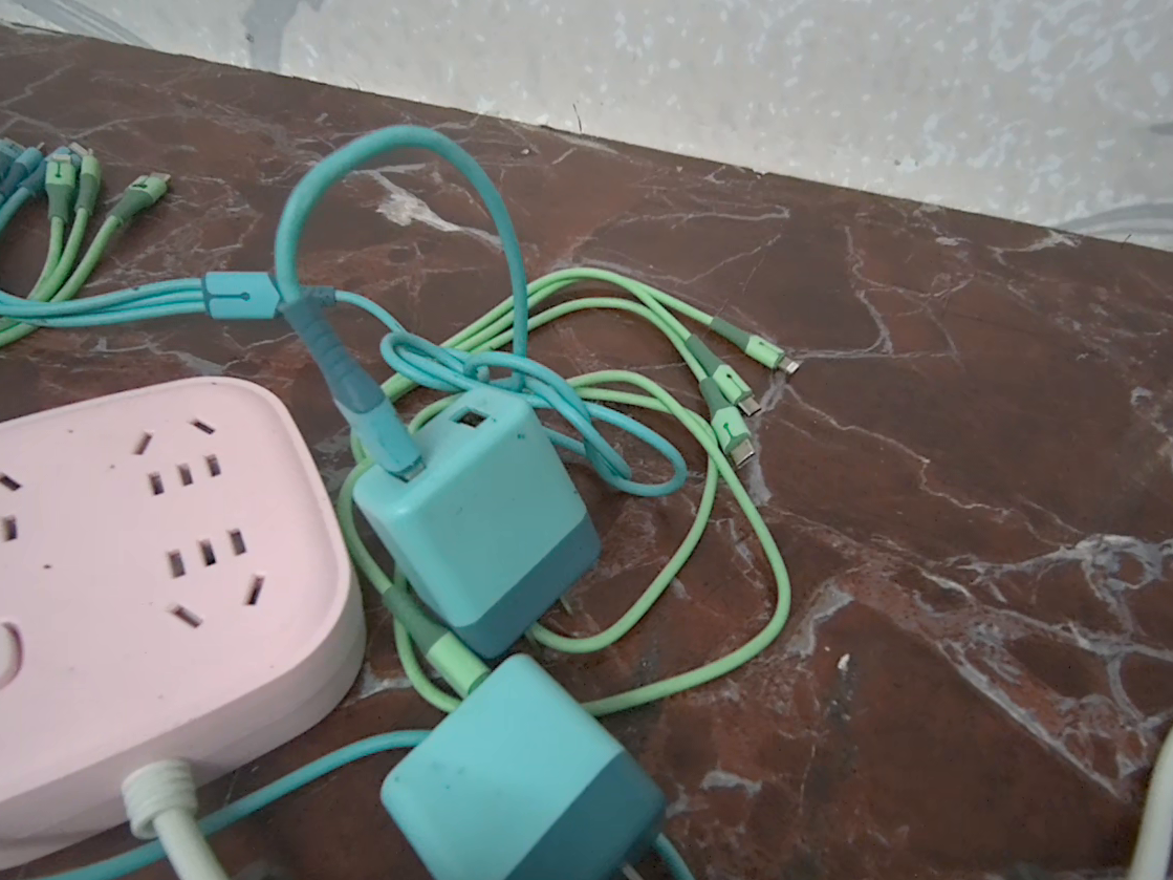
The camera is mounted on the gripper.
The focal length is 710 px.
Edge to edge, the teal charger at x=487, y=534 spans 42 mm.
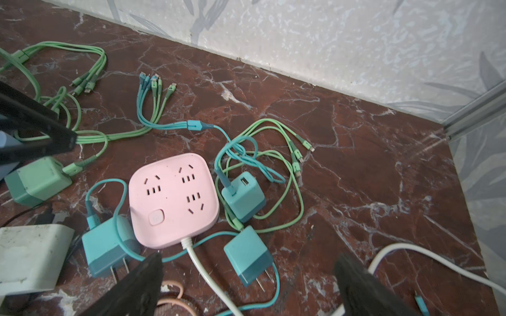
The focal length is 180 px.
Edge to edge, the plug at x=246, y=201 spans 40 mm.
